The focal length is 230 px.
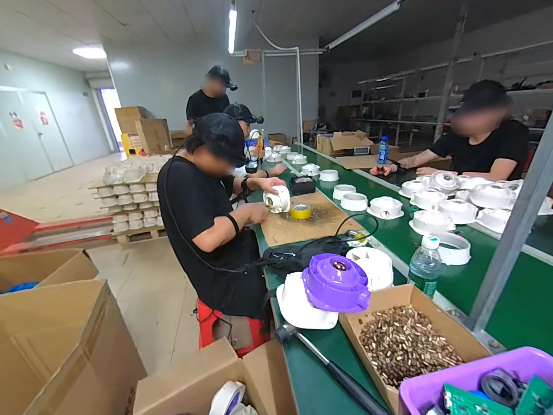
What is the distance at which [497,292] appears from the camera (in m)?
0.457

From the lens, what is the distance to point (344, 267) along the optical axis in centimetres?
50.6

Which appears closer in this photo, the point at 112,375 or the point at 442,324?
the point at 442,324

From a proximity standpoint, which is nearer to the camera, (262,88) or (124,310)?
(124,310)

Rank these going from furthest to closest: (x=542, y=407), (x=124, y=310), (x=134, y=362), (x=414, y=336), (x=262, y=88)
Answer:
(x=262, y=88)
(x=124, y=310)
(x=134, y=362)
(x=414, y=336)
(x=542, y=407)

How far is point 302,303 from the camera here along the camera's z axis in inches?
21.50

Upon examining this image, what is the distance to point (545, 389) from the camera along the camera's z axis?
0.346 metres

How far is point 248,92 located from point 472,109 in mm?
2053

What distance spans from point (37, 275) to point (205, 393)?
1411 millimetres

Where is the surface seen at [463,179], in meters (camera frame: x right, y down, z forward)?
(0.938, -0.139, 1.170)

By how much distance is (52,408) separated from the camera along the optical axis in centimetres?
50.9

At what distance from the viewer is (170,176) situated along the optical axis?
0.780 metres

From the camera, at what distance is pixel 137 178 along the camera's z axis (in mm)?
2019

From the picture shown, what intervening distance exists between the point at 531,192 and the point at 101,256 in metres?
2.536

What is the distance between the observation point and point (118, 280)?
176.7 centimetres

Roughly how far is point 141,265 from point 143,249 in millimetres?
225

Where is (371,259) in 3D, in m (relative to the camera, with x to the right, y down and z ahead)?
(0.257, 0.141, 0.633)

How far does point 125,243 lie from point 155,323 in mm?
1056

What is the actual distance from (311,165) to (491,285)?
4.566 feet

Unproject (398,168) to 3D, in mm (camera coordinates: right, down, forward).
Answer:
(837, -266, 1597)

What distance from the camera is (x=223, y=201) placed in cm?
104.7

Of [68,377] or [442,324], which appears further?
[68,377]

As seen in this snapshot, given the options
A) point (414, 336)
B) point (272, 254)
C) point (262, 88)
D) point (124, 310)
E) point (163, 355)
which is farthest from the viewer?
point (262, 88)
